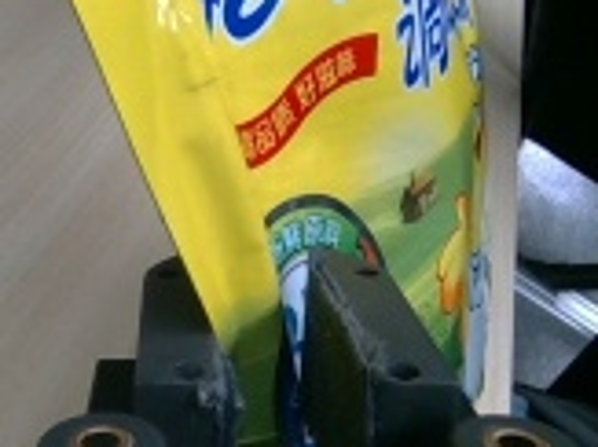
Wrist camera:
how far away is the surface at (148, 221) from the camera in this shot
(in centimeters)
roughly 21.1 cm
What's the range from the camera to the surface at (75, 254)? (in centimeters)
roughly 19.0 cm
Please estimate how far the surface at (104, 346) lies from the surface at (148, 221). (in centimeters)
roughly 4.4 cm
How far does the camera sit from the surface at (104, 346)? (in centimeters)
roughly 17.8 cm
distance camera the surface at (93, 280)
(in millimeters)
roughly 189 mm
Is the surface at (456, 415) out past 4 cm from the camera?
yep
